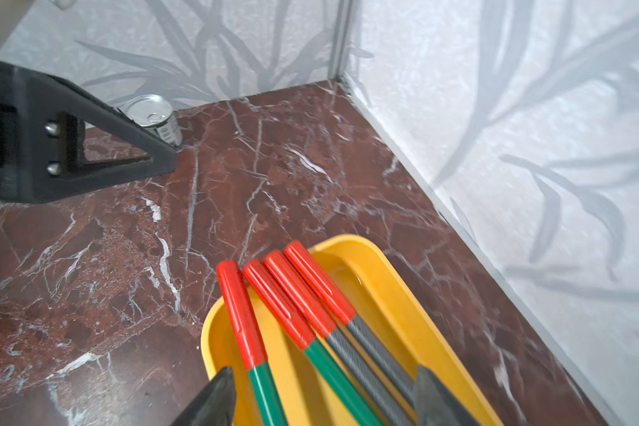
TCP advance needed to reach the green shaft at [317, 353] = 138 millimetres
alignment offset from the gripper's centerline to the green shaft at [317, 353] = Left: 8 millimetres, then down: 156 millimetres
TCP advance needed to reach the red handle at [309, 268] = 199 millimetres
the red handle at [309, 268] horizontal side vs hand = Left
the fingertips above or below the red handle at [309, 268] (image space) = Below
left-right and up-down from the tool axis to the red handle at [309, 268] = Left: 19 millimetres, then down: 92 millimetres
